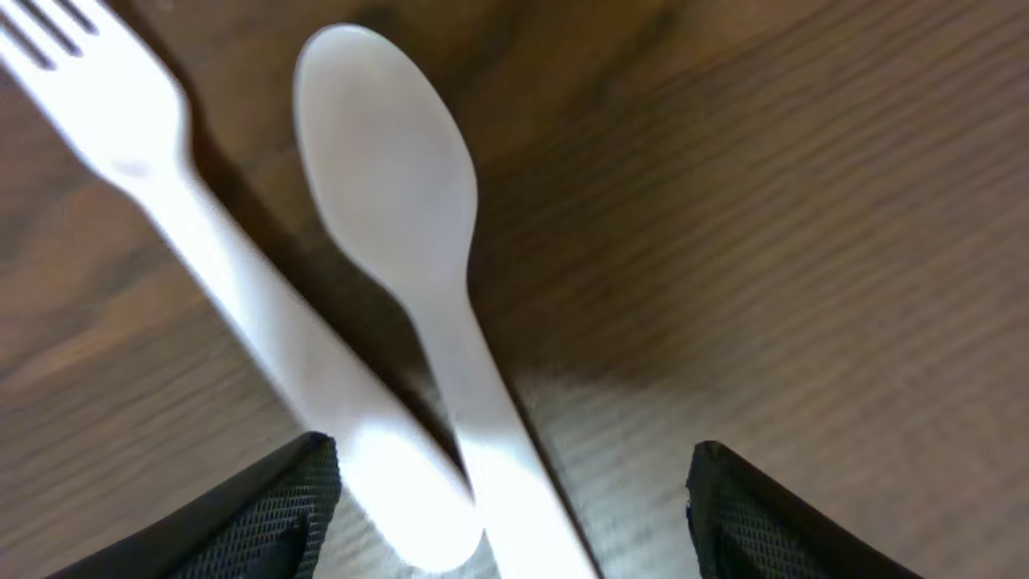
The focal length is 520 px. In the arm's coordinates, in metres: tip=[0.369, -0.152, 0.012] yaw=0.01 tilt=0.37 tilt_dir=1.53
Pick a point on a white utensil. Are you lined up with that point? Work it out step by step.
White utensil: pixel (388, 161)
Going straight down, the gripper lands at: (507, 434)
Gap right in the picture ~ -0.026 m
Gap up in the picture ~ 0.061 m
Picture right, in the arm's axes = (cos(yaw), sin(yaw)) = (cos(0.01), sin(0.01)) = (1.000, 0.010)
Picture up, in the arm's axes = (-sin(yaw), cos(yaw)) = (-0.010, 1.000)
Move = gap right * picture right + gap up * picture up = -0.026 * (1.000, 0.010) + 0.061 * (-0.010, 1.000) = (-0.027, 0.061) m
Target = tip + move = (0.369, -0.152) + (-0.027, 0.061) = (0.342, -0.091) m
Distance to move = sqrt((-0.027)**2 + 0.061**2) = 0.067 m
Lined up (within 0.02 m)? 0.067 >= 0.02, so no
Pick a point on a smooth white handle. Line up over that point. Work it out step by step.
Smooth white handle: pixel (402, 480)
Going straight down, the gripper lands at: (507, 434)
Gap right in the picture ~ -0.024 m
Gap up in the picture ~ -0.011 m
Picture right, in the arm's axes = (cos(yaw), sin(yaw)) = (cos(0.01), sin(0.01)) = (1.000, 0.010)
Picture up, in the arm's axes = (-sin(yaw), cos(yaw)) = (-0.010, 1.000)
Move = gap right * picture right + gap up * picture up = -0.024 * (1.000, 0.010) + (-0.011) * (-0.010, 1.000) = (-0.024, -0.011) m
Target = tip + move = (0.369, -0.152) + (-0.024, -0.011) = (0.345, -0.163) m
Distance to move = sqrt((-0.024)**2 + (-0.011)**2) = 0.026 m
Already lined up (within 0.02 m)? 0.026 >= 0.02, so no
